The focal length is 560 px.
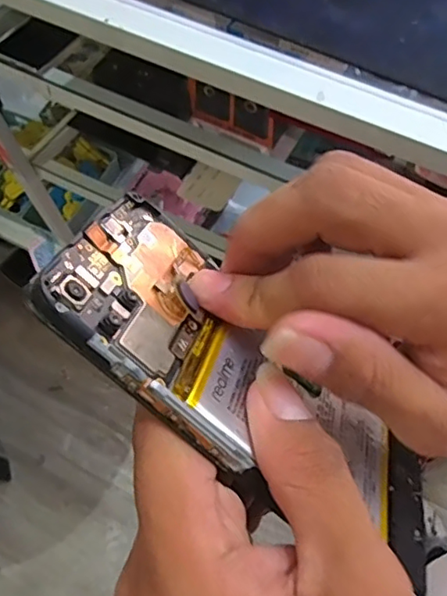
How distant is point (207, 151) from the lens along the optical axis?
653mm

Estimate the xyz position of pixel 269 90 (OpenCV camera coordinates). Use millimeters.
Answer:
(36, -162, 431)

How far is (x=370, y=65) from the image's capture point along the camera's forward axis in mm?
425

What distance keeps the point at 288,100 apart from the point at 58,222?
28.72 inches

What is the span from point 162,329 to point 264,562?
7.1cm

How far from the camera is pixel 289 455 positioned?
0.158m

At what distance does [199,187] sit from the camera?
2.973 feet

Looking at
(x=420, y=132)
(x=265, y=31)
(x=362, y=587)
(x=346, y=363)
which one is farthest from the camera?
(x=265, y=31)

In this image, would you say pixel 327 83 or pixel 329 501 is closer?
pixel 329 501

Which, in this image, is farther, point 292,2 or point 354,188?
point 292,2

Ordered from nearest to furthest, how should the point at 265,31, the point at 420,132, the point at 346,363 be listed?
the point at 346,363, the point at 420,132, the point at 265,31

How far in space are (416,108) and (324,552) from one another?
35.7cm

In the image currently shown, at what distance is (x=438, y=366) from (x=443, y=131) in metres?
0.286

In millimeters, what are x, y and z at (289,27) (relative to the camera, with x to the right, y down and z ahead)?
(53, -218, 444)

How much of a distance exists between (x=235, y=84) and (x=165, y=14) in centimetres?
8.8

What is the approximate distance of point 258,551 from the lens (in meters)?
0.155

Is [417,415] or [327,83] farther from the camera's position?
[327,83]

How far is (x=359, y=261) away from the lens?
16.6cm

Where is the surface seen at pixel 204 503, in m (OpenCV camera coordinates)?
(-0.005, 0.055, 0.153)

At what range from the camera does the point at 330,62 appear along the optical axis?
0.430 m

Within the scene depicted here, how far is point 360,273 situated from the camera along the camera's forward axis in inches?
6.47

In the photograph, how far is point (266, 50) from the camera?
0.439 meters
